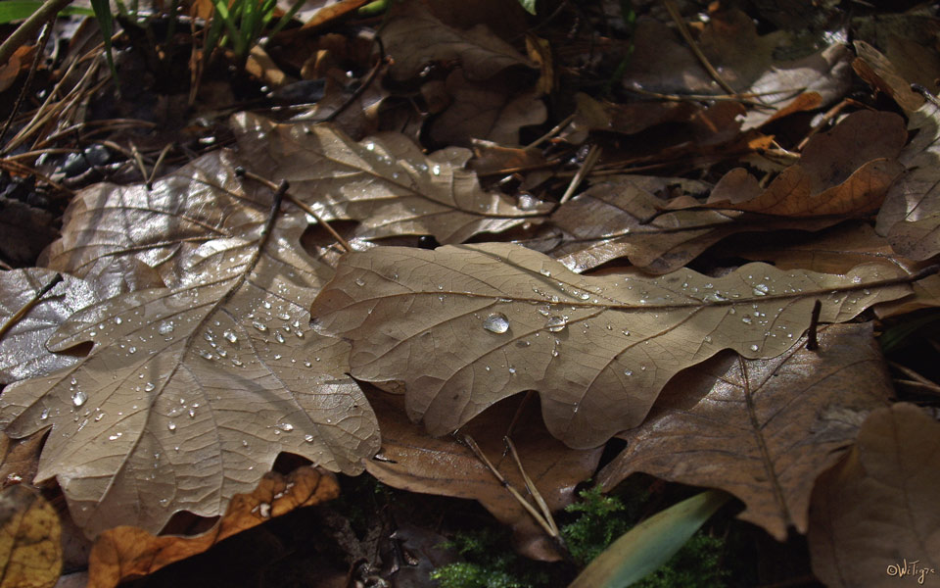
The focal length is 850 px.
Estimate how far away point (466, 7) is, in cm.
23.9
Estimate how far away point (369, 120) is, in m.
0.227
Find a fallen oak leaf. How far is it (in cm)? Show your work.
Pixel: (561, 326)
Edges: (321, 331), (909, 292)
Apparent size = √((909 − 321)² + (331 − 292)²) = 589 px
Real size ≈ 10.8 cm
Distance = focal length × real size / apparent size = 850 × 10.8 / 589 = 15.6 cm
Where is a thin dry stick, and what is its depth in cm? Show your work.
Pixel: (298, 204)
Edges: (236, 168), (352, 248)
Apparent size = √((352 − 236)² + (248 − 168)²) = 141 px
Real size ≈ 3.1 cm
Distance = focal length × real size / apparent size = 850 × 3.1 / 141 = 18.7 cm
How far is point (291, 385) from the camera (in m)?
0.156
